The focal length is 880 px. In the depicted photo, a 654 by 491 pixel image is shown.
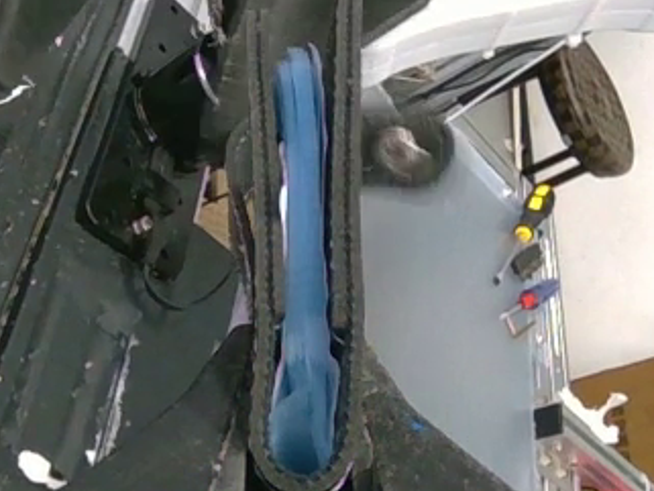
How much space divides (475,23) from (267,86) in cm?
37.3

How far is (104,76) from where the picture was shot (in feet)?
1.691

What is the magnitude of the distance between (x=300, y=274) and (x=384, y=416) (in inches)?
0.73

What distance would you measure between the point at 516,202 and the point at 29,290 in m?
0.654

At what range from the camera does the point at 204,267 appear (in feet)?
1.710

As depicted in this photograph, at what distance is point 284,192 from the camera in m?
0.107

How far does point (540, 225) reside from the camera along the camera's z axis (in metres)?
0.975

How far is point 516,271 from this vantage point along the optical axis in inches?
35.31

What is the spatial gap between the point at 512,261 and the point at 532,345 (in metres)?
0.091

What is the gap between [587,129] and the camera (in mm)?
1735

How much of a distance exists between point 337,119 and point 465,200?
0.768 meters

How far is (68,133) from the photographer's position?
18.76 inches

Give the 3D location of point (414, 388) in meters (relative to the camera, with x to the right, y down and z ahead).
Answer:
(0.066, 0.108, 0.669)

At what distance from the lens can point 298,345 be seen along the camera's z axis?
96 mm

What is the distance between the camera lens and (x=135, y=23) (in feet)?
1.826

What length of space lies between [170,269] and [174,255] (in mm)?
11

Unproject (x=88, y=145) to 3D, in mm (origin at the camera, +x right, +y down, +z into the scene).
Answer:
(-132, -55, 486)

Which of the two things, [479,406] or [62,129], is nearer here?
[62,129]

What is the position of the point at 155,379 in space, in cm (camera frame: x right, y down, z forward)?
(-9.0, 7.1, 46.3)
